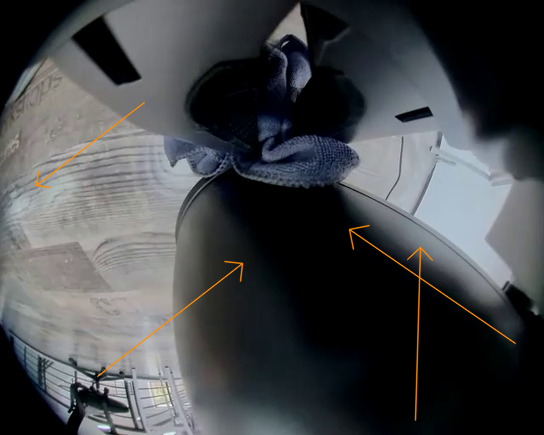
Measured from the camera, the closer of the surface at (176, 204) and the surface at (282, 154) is the surface at (282, 154).
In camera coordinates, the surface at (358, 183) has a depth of 0.235 m.
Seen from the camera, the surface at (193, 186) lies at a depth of 0.108 m.
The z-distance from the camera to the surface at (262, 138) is 0.091 m.
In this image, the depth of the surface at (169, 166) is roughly 0.089 m.
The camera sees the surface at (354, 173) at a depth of 0.214 m.
